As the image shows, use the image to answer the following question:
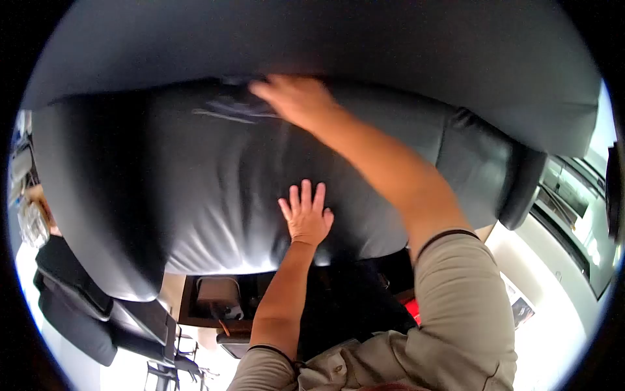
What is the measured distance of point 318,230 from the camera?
1.479 ft

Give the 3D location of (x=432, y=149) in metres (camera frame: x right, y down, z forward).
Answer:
(0.326, -0.123, 0.488)

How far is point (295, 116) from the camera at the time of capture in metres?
0.296

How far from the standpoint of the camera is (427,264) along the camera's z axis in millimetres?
181

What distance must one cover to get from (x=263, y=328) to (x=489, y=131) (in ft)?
3.007

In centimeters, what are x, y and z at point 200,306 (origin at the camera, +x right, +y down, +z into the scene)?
(-54.3, 53.0, 72.0)

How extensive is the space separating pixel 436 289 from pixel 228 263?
1.670ft

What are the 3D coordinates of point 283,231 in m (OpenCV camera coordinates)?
(-0.079, 0.092, 0.477)

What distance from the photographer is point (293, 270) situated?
37.6cm

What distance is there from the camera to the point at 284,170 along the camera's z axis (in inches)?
15.88

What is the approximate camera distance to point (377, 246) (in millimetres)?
602

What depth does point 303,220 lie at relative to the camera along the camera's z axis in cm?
44.3

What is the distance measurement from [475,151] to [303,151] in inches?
23.56

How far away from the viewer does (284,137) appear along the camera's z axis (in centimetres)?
37.7

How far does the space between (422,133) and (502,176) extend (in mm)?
655

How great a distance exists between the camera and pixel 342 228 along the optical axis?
573mm

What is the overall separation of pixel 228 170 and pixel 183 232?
0.713ft
